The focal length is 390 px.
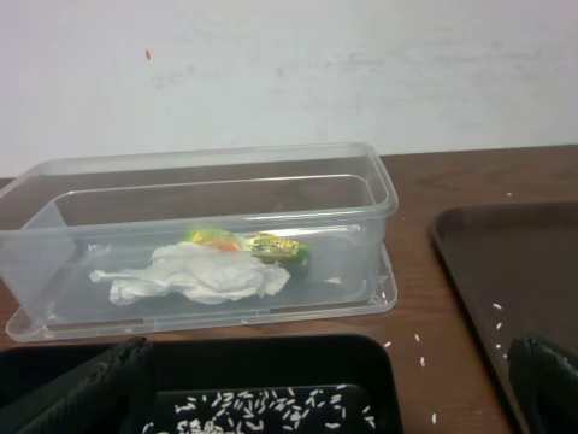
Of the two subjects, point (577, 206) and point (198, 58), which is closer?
point (577, 206)

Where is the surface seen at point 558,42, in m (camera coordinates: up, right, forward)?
(0.244, 0.375, 0.505)

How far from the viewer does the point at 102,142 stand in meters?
0.596

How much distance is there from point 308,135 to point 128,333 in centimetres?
36.8

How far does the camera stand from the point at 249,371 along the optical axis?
268 millimetres

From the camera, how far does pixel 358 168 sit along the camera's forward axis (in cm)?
37.0

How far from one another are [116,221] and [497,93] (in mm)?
530

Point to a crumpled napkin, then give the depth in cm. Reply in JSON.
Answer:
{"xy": [202, 276], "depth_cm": 32.4}

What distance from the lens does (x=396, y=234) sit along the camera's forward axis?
41.9cm

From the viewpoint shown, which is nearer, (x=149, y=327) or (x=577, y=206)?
(x=149, y=327)

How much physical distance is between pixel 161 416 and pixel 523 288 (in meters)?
0.304

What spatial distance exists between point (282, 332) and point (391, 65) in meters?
0.397

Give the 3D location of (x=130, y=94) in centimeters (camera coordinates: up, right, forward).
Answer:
(16.8, -21.6, 56.1)

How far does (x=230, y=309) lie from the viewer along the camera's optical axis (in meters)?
0.333

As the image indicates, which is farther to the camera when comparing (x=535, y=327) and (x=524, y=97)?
(x=524, y=97)

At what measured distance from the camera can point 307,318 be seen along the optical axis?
327 mm

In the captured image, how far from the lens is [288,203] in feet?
1.335

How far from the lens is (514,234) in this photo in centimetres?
39.4
